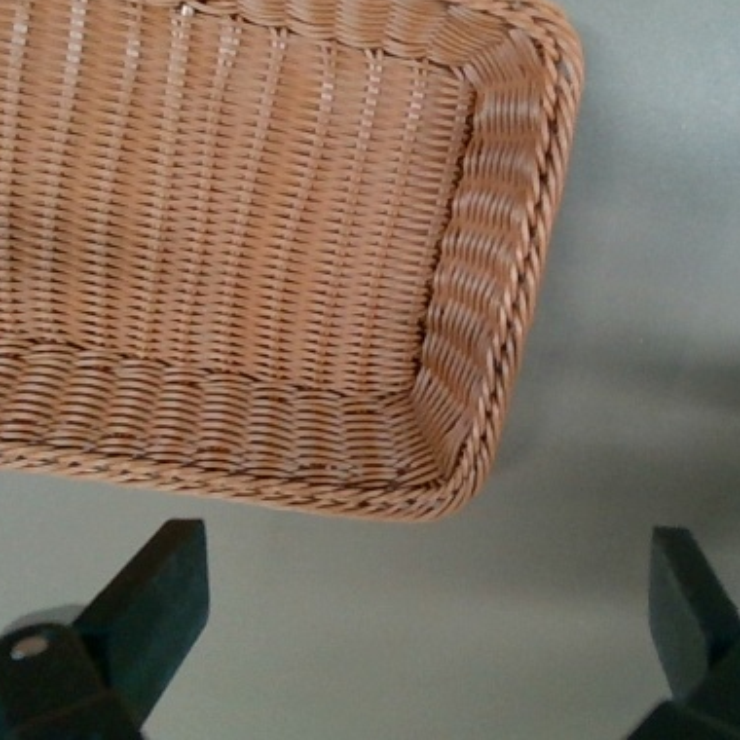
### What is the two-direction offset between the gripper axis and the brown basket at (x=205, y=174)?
Move the gripper 11.9 cm left and 9.6 cm up.

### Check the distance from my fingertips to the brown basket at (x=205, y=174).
25.4 cm, roughly.

